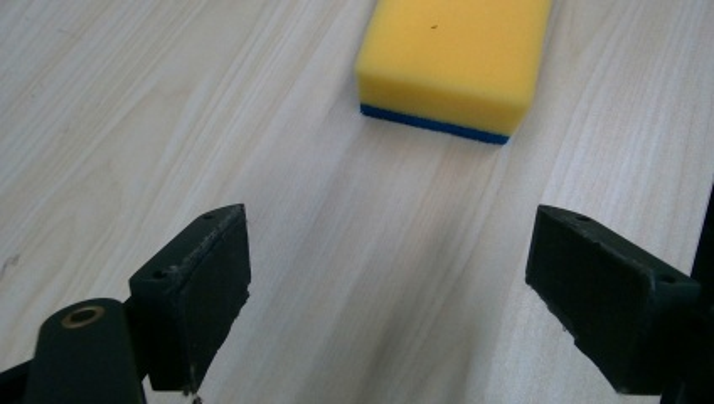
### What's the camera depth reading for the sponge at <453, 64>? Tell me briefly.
Roughly 13.9 cm from the viewpoint.

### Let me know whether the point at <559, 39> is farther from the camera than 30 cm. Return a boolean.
False

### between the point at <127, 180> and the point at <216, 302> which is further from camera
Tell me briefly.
The point at <127, 180> is further away.

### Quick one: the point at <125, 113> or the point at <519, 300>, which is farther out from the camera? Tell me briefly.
The point at <125, 113> is the farther one.

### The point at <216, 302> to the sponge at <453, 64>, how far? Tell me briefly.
Straight line: 11.7 cm.

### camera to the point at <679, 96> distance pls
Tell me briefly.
Depth: 16.5 cm.

